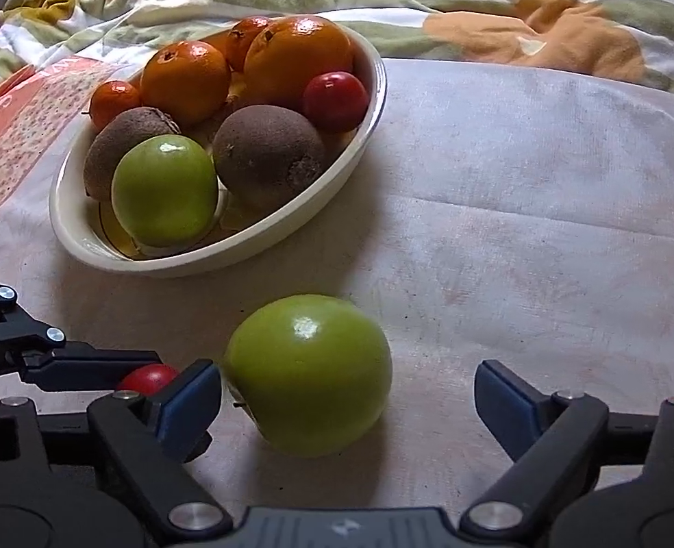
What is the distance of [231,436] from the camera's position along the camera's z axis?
0.193 m

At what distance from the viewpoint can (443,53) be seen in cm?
56.4

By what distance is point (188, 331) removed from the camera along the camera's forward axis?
226 millimetres

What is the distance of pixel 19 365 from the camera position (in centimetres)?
15.4

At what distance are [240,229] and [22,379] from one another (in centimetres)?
12.4

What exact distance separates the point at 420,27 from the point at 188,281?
0.508 metres

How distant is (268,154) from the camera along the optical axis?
219 millimetres

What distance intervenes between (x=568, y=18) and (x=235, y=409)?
627mm

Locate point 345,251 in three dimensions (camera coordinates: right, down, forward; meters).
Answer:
(0.004, -0.010, 0.230)

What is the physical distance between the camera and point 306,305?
0.148 metres

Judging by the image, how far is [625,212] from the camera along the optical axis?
20.2cm

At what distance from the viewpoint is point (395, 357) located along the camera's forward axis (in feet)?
0.642

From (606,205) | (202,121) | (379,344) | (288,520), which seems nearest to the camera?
(288,520)

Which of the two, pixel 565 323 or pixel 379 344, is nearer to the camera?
pixel 379 344

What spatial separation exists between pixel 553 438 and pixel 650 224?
16.3 centimetres

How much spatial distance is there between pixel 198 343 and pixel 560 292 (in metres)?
0.156

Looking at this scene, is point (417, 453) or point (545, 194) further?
point (545, 194)

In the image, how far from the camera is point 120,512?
54 mm

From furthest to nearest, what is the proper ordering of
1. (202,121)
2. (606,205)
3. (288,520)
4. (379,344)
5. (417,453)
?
(202,121)
(606,205)
(417,453)
(379,344)
(288,520)

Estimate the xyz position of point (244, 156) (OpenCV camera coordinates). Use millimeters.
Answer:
(-42, -52, 222)

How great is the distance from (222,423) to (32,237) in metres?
0.207

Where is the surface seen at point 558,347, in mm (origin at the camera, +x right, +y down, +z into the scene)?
(84, 29, 180)

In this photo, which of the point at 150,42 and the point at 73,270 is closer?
the point at 73,270
